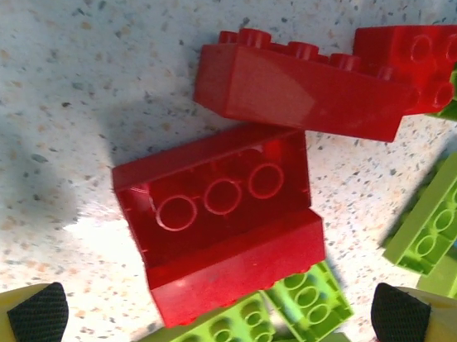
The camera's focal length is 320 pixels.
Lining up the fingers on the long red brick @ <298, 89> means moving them 2.2 centimeters to the right and 5.5 centimeters up.
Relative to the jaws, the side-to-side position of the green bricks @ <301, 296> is 4.1 centimeters to the right.
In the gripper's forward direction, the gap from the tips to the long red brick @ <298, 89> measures 2.6 centimeters.
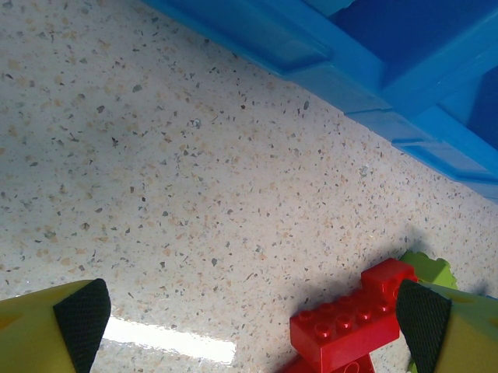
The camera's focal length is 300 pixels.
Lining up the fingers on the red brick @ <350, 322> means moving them 5.9 centimeters to the right and 8.3 centimeters down.
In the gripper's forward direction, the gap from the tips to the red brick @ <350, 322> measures 5.8 centimeters.
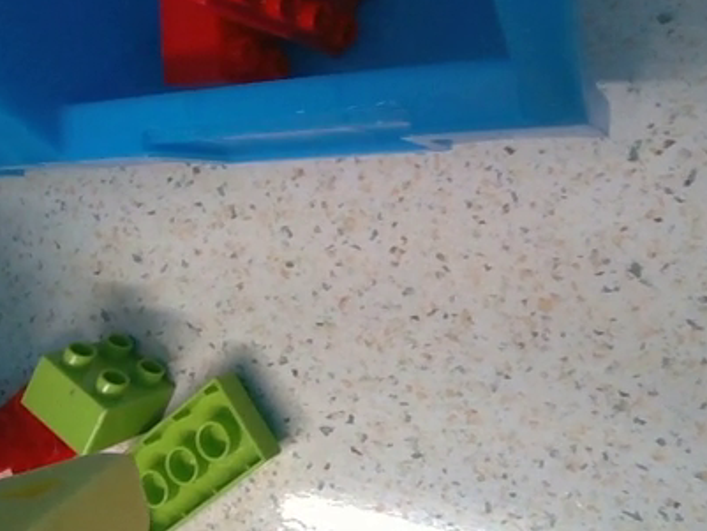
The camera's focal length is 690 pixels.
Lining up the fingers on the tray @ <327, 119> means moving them 3.0 centimeters to the left and 2.6 centimeters up.
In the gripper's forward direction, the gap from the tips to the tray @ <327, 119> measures 8.4 centimeters.
